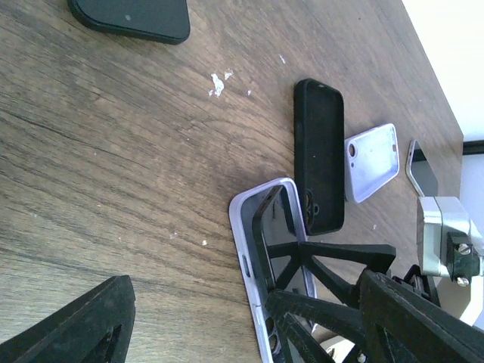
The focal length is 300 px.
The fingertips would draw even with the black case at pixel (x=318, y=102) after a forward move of 0.240 m.
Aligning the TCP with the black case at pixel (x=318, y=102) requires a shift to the right.
